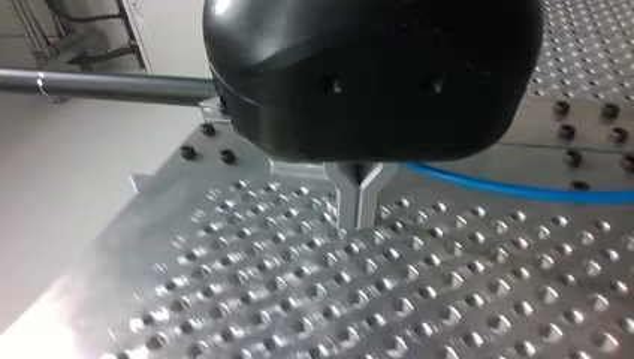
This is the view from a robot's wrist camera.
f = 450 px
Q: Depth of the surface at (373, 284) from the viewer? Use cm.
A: Approximately 21.3 cm.
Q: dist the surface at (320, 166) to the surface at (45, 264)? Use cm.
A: Approximately 123.3 cm.
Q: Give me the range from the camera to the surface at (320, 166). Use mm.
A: Approximately 281 mm.
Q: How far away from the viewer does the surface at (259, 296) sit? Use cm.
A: Approximately 21.1 cm.
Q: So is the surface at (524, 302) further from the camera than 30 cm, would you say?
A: No.
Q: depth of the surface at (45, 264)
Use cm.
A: Approximately 123.8 cm.
